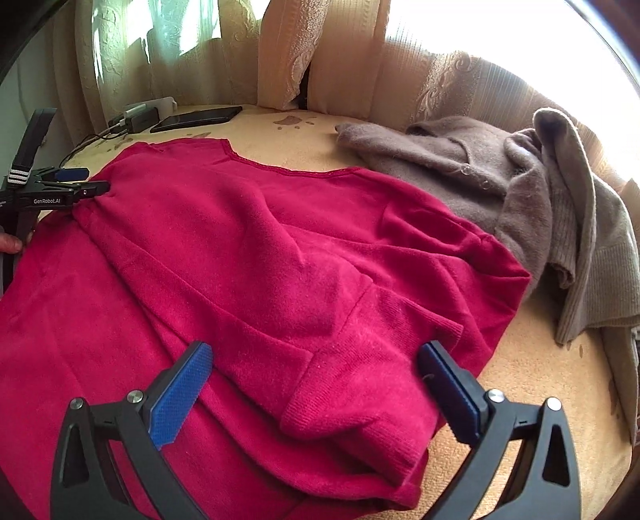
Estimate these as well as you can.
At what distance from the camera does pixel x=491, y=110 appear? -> That's 0.222 m.
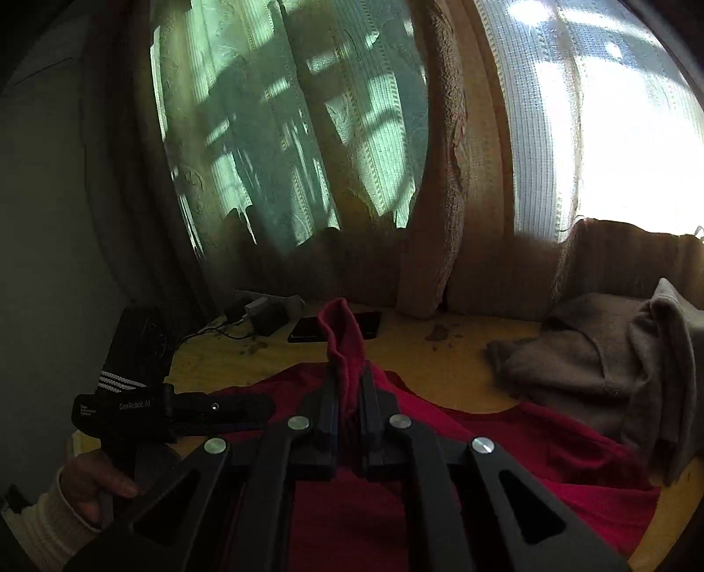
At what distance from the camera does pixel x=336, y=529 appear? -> That's 0.169 m.
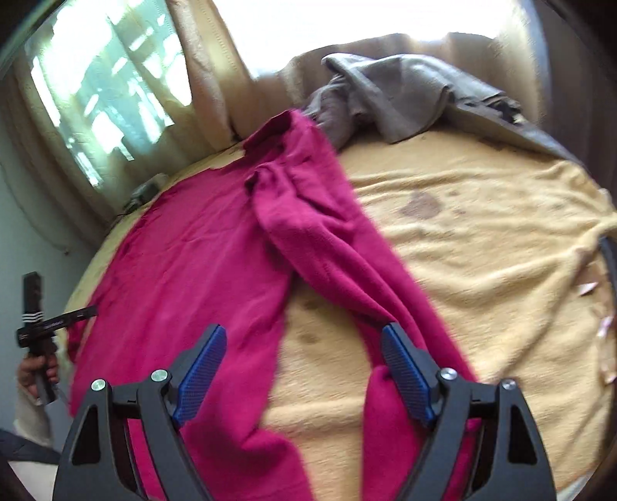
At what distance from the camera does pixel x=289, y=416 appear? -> That's 0.115 m.
